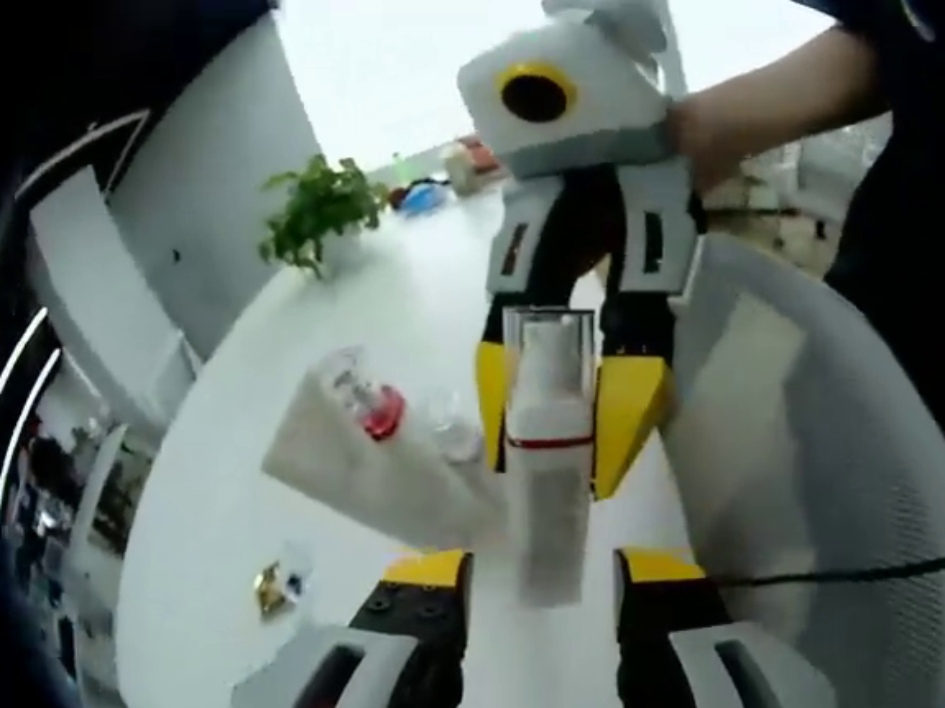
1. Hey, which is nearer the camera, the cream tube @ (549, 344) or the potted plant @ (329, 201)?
Looking at the cream tube @ (549, 344) and the potted plant @ (329, 201), the camera sits closer to the cream tube.
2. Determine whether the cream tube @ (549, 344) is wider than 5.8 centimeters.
no
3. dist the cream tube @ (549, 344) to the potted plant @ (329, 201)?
The potted plant @ (329, 201) lies at a distance from the cream tube @ (549, 344) of about 0.881 meters.
